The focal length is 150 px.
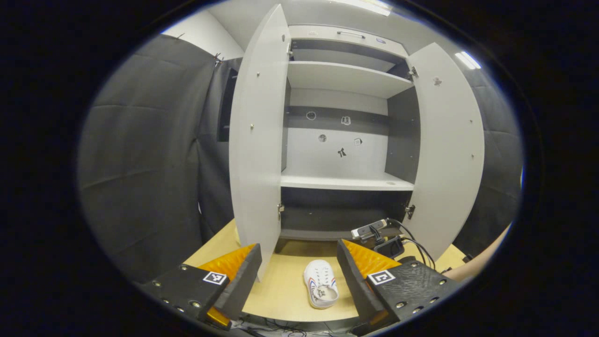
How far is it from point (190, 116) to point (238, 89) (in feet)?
2.747

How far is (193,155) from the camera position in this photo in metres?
0.730

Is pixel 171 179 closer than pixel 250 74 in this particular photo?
No

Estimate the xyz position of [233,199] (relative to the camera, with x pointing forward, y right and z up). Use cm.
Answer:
(18.9, -9.1, -4.6)

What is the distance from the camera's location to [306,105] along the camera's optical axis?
65.2 centimetres

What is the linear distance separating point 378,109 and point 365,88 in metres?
0.146

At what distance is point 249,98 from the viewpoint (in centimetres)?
17.9

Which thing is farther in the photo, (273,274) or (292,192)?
(292,192)

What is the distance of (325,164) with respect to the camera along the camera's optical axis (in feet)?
2.321

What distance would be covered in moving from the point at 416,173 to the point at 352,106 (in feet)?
1.469

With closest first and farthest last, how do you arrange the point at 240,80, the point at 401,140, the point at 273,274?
the point at 240,80 → the point at 273,274 → the point at 401,140

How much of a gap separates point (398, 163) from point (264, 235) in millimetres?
610

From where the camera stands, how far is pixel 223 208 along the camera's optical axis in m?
0.863

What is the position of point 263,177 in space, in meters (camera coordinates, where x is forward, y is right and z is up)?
(0.290, -0.071, -0.017)

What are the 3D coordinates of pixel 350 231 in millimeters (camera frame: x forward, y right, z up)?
(493, 191, -262)

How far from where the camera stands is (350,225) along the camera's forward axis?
1.779ft

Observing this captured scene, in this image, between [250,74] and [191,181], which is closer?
[250,74]

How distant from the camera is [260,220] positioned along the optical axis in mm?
281

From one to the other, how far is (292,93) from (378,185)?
602 millimetres

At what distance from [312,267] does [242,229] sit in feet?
1.137

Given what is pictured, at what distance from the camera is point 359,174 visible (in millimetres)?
696

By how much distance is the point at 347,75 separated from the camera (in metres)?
0.436

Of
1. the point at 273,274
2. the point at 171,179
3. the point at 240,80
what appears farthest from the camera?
the point at 171,179
